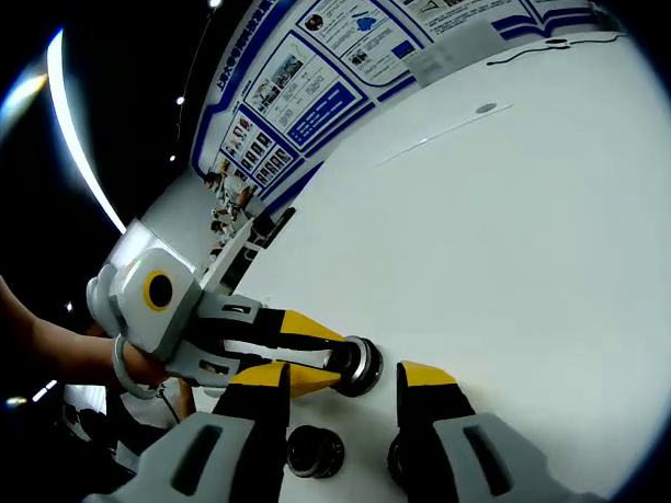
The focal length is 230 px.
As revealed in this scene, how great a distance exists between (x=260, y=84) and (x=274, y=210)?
2.32 m

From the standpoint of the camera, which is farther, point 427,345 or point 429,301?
point 429,301

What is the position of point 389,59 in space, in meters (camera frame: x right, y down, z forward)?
(0.443, -1.641, 1.435)

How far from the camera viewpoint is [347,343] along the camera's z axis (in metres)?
0.15

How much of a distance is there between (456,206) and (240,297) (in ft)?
0.67

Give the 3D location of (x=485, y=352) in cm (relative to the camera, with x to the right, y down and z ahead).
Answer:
(8.1, 5.4, 9.8)

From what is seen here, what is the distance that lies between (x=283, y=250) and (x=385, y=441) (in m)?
0.45

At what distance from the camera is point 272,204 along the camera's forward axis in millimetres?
3915

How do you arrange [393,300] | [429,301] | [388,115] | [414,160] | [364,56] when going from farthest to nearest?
[364,56] > [388,115] > [414,160] > [393,300] > [429,301]

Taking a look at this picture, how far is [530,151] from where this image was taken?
150 millimetres

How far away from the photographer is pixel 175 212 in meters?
3.75

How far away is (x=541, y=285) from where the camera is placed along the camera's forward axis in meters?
0.09

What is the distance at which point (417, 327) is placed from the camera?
14.4 centimetres

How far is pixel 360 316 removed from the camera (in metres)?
0.19

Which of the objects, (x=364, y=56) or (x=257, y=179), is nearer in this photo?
(x=364, y=56)

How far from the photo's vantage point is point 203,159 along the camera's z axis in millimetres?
3582

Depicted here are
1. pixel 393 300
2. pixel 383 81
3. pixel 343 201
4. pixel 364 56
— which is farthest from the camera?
pixel 383 81

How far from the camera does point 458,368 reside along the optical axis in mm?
103

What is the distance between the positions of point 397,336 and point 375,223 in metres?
0.16

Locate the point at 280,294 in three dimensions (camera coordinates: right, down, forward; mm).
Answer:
(-89, 68, 359)

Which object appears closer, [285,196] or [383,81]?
[383,81]

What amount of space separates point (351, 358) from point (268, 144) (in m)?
3.21

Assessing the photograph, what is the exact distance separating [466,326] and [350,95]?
7.734ft
